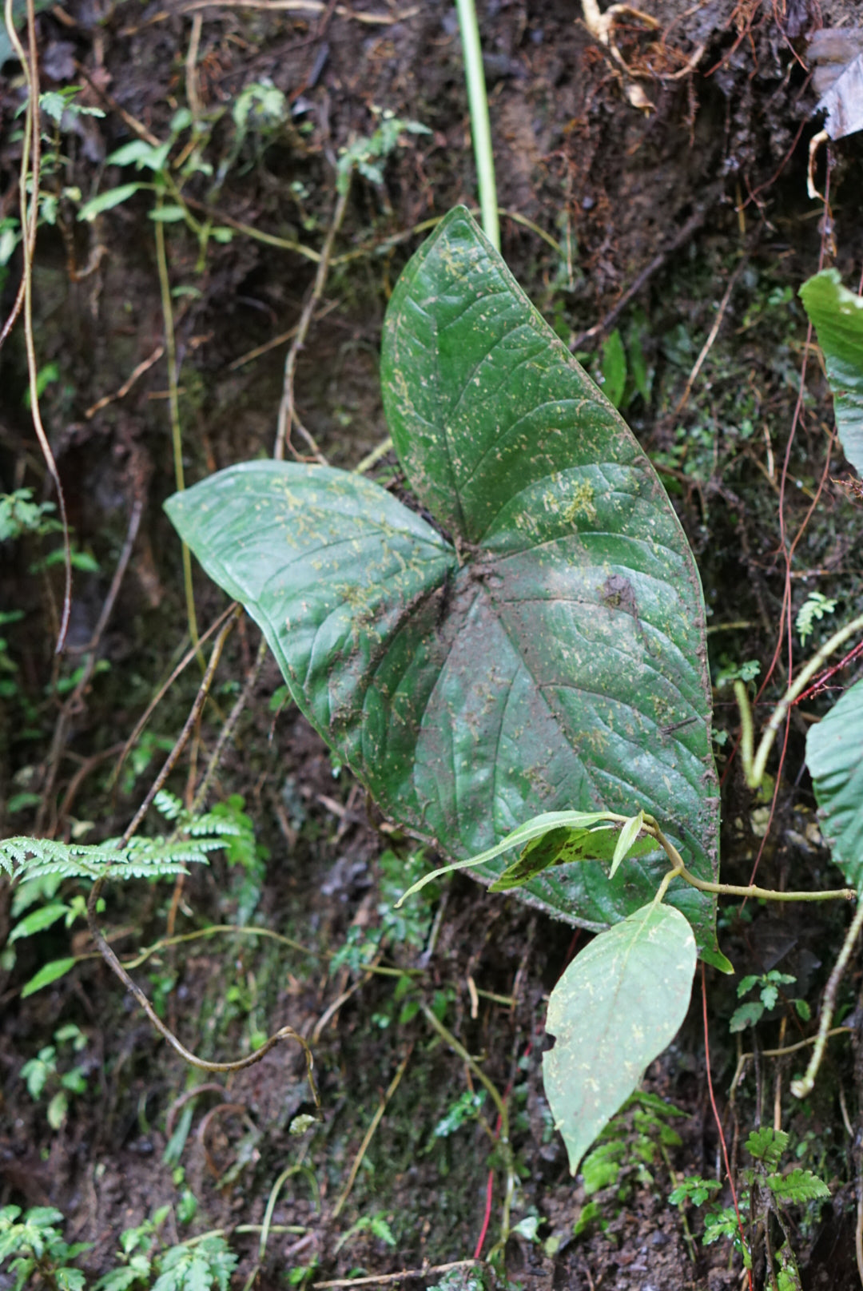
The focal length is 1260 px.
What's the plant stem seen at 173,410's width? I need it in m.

0.003 metres.

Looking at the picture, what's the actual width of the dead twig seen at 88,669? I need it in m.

0.005 metres.

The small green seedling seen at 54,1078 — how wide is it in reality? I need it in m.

0.026 metres.

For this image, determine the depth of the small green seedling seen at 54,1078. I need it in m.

0.504 metres.

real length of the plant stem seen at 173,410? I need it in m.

0.198 metres.

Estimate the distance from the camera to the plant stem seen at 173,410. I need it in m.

0.532 metres.

